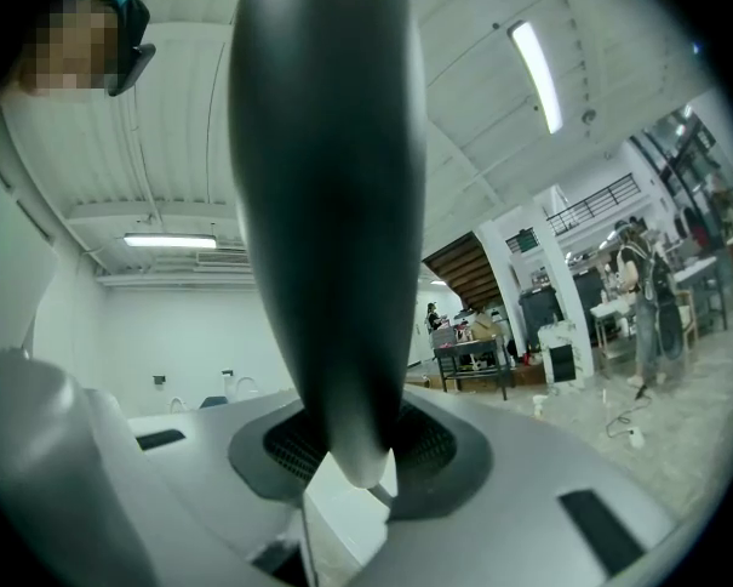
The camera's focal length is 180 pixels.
Operator: Taking 3 feet as the threshold, is the point at (515, 312) beyond it from the camera? Return JSON.
Robot: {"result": true}
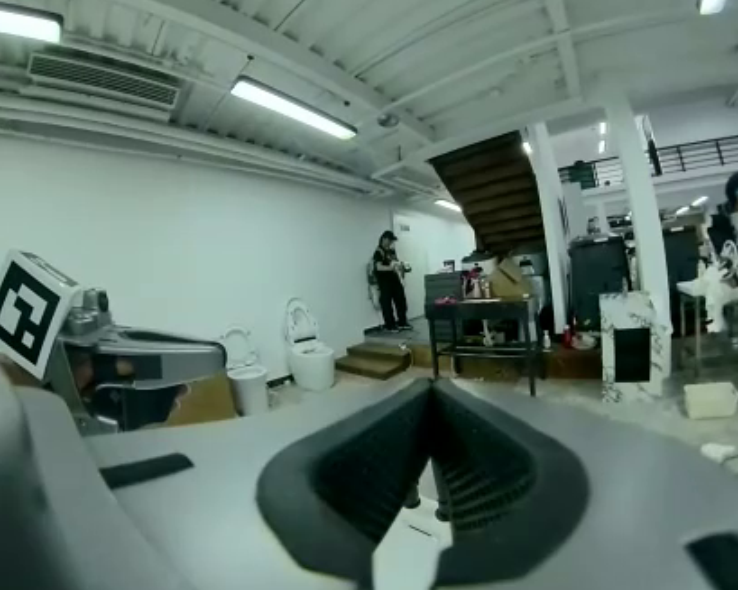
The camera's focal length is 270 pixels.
Operator: Taking 4 feet as the threshold, is the point at (197, 258) beyond it from the camera? Return JSON.
Robot: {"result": true}
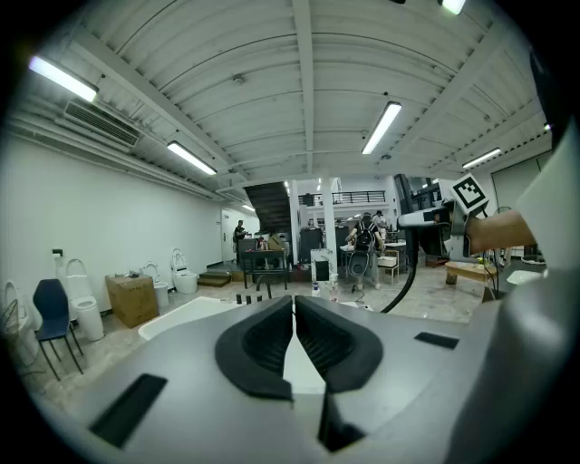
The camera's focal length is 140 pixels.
Operator: Taking 5 feet as the threshold, is the point at (329, 241) beyond it from the camera? Return JSON.
Robot: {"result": true}
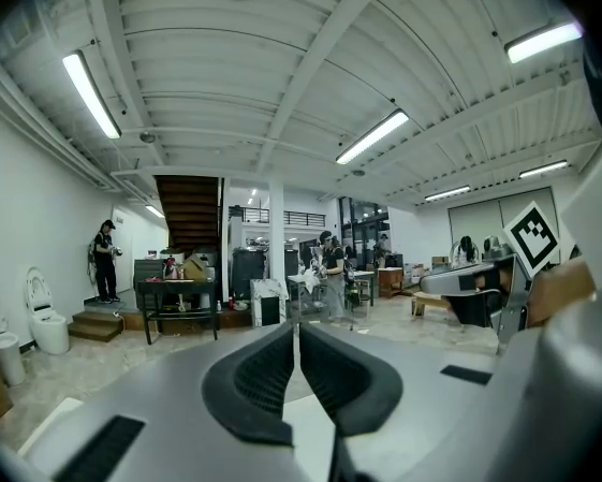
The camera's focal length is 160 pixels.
Operator: Taking 5 feet as the threshold, is the point at (194, 232) beyond it from the camera? Return JSON.
Robot: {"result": true}
